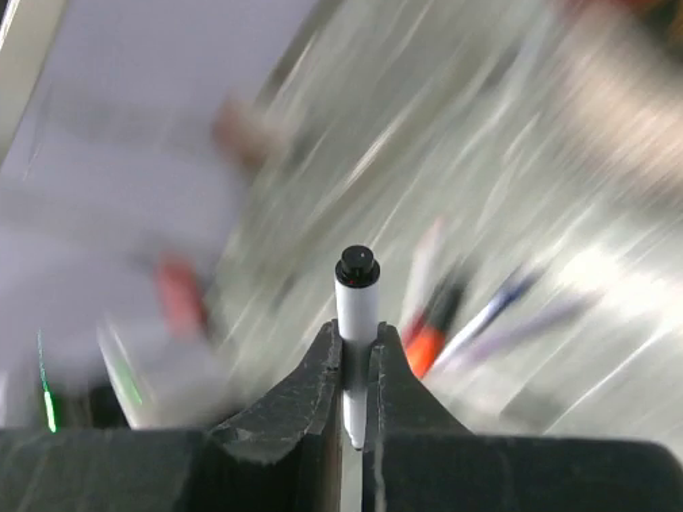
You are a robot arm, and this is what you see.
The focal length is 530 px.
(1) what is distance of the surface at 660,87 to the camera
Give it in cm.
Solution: 36.8 centimetres
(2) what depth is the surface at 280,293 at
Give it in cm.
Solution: 71.6 centimetres
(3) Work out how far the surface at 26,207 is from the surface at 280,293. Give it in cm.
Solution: 37.9 centimetres
